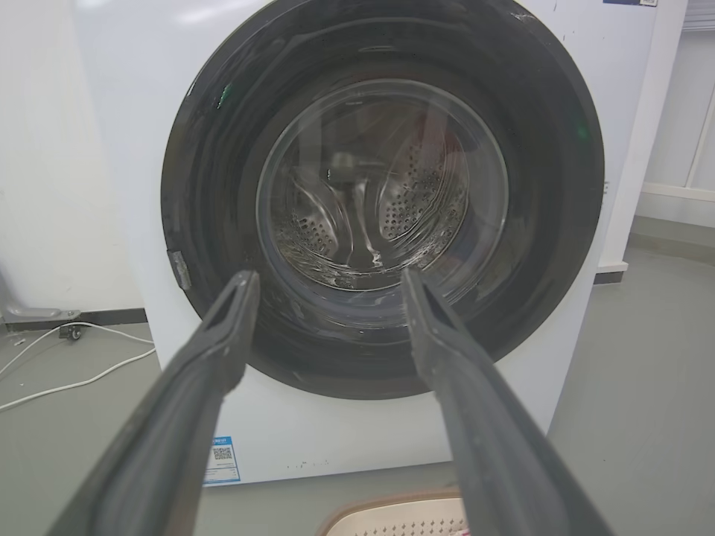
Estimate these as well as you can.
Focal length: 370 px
If I drew a straight line from the surface at (x=589, y=117) to the door at (x=547, y=185), how long would it be (inches)? Digits only.
=> 3.1
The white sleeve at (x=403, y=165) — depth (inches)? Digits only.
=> Not in this picture
Estimate depth: the surface at (x=408, y=148). [inches] Digits only.
=> 18.1
